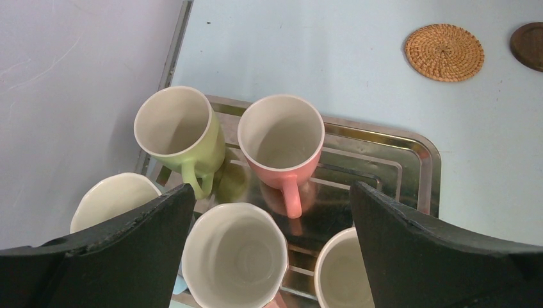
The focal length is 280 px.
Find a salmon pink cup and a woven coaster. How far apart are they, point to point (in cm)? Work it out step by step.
Salmon pink cup: at (282, 124), depth ≈ 30.7 cm
Woven coaster: at (444, 49), depth ≈ 40.0 cm
Difference in the image plane ≈ 26.9 cm
Depth difference = 40.0 − 30.7 = 9.3 cm
Distance = √(difference in the image plane² + depth difference²) = √(26.9² + 9.3²) = 28.5 cm
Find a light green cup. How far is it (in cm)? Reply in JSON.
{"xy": [178, 131], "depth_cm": 33.2}
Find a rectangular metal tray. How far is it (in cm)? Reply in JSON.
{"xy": [387, 157], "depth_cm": 34.5}
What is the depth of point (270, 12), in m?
0.467
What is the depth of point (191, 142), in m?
0.347
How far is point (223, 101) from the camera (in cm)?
39.6
